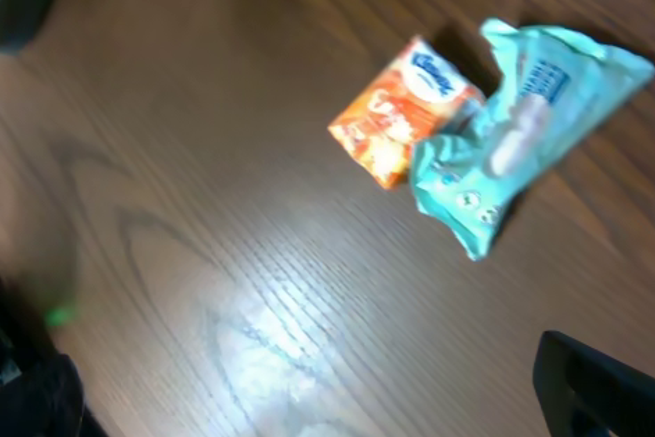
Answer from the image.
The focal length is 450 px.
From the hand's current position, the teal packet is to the right.
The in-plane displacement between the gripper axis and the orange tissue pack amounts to 0.058 m right and 0.022 m up.
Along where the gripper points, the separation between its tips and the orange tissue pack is 0.179 m.
